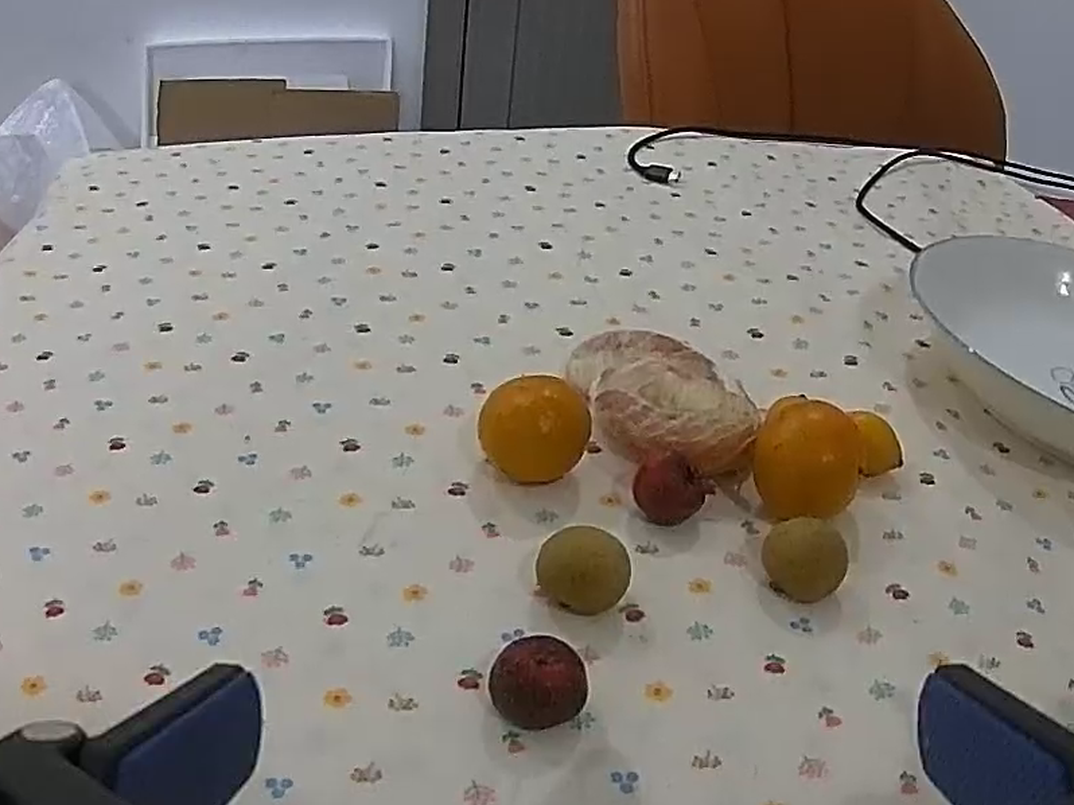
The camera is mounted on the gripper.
Hey, how wide's the red fruit at <541, 688> (centimeters)? Answer: 2.6 centimeters
